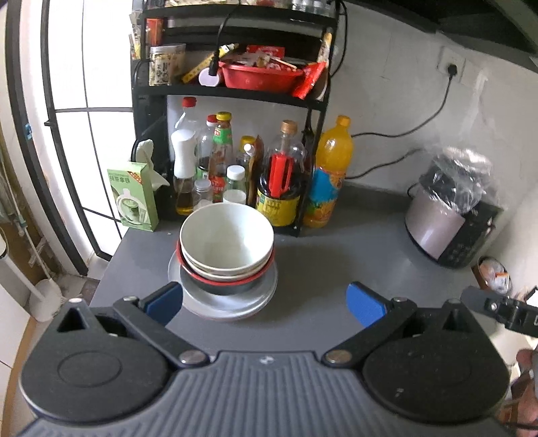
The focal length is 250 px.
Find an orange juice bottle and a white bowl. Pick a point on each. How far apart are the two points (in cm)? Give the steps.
Orange juice bottle: pixel (335, 148), depth ≈ 50.2 cm
White bowl: pixel (225, 238), depth ≈ 46.5 cm
Difference across the image ≈ 28.9 cm
Depth difference = 50.2 - 46.5 = 3.7 cm
Straight-line distance = √(difference across the image² + depth difference²) = √(28.9² + 3.7²) = 29.1 cm
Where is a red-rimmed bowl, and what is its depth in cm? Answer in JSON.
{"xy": [180, 255], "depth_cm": 39.5}
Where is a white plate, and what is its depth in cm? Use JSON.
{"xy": [208, 305], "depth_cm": 40.1}
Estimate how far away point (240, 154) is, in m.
0.565
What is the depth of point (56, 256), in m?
1.030
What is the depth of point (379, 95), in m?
0.566
